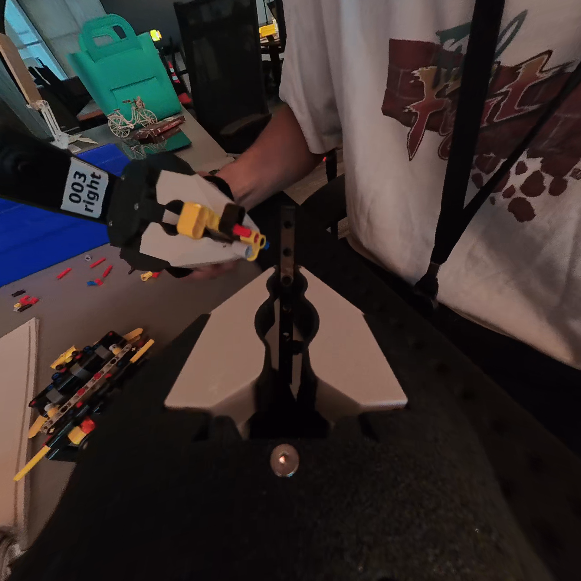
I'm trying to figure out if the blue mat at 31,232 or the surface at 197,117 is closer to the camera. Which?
The blue mat at 31,232
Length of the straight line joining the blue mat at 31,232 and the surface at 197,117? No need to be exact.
112 cm
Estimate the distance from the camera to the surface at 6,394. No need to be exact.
26 cm
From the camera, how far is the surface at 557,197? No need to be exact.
15 cm
